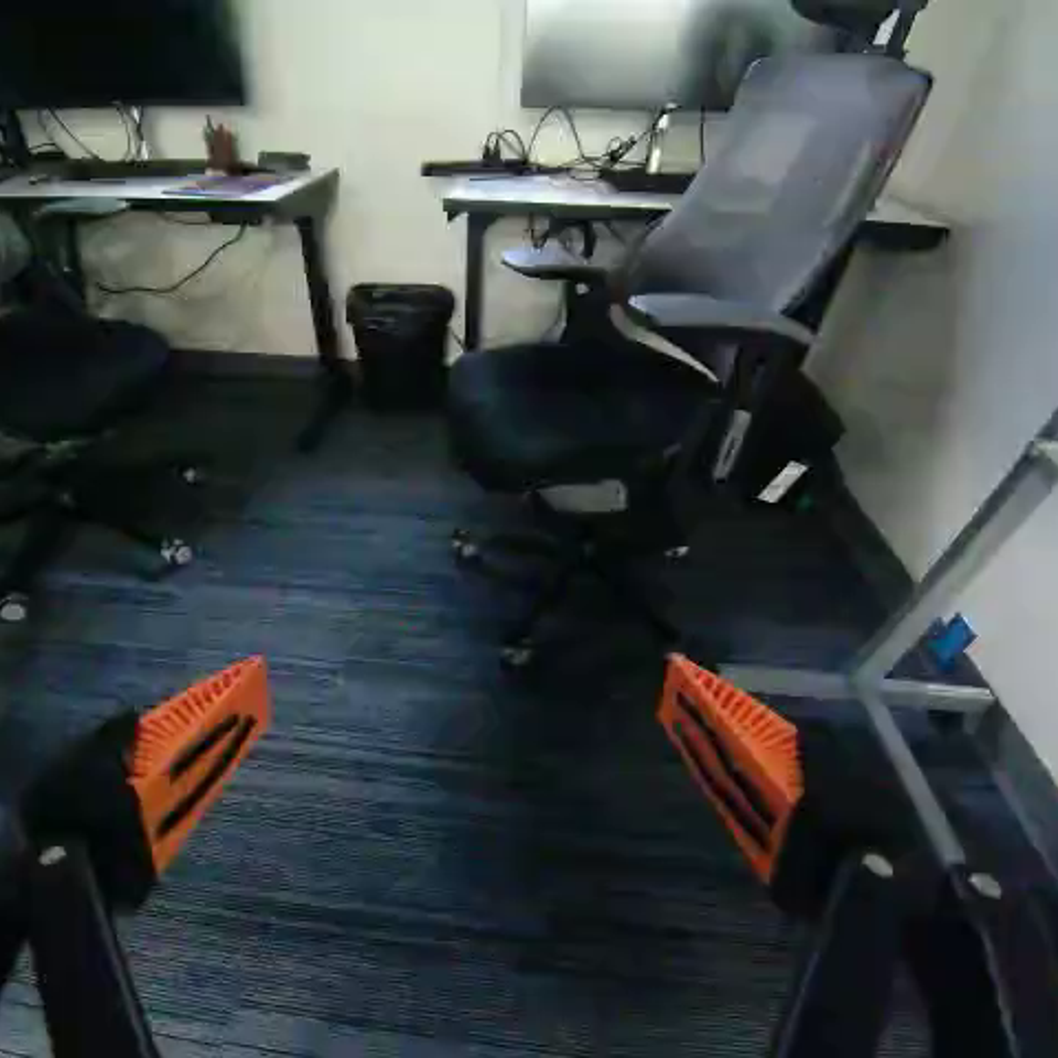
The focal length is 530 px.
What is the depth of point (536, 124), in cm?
154.9
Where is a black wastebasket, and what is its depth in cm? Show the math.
Pixel: (397, 320)
Edge pixels: (401, 285), (401, 408)
Apparent size = 408 - 285 = 123 px
Physical size ≈ 42.6 cm
Depth = focal length * physical size / apparent size = 530 * 42.6 / 123 = 183.6 cm
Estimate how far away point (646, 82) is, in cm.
138.1
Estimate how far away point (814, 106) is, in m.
0.743
